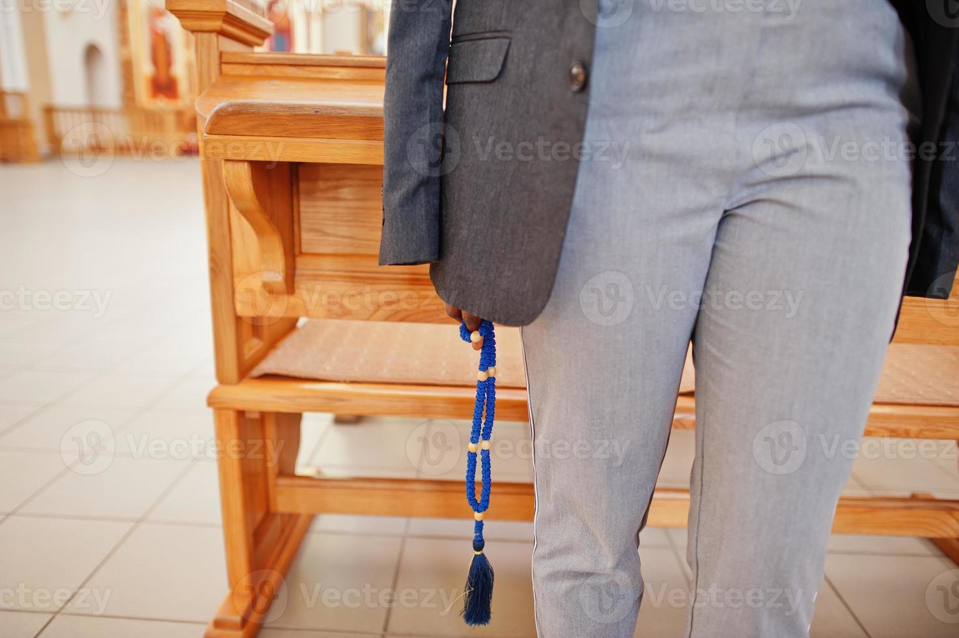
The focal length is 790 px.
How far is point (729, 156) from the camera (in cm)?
89.7
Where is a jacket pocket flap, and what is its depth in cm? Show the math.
Position in the image: (476, 60)
Edge pixels: (446, 72), (508, 46)
Size in the image = √((508 - 446)² + (72 - 46)²) = 67 px
True size ≈ 8.0 cm
Depth = focal length · true size / size in the image = 790 · 8.0 / 67 = 94.3 cm
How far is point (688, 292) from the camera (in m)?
0.947
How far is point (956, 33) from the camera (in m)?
0.903
